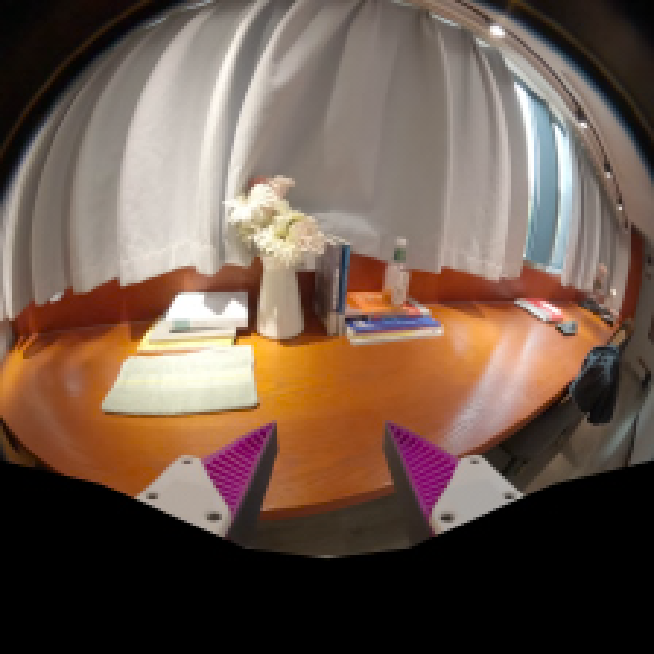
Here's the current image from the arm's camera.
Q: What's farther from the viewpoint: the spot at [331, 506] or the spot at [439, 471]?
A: the spot at [331, 506]
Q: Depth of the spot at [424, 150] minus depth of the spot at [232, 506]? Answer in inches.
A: 20.2 inches
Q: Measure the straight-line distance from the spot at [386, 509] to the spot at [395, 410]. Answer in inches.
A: 31.1 inches
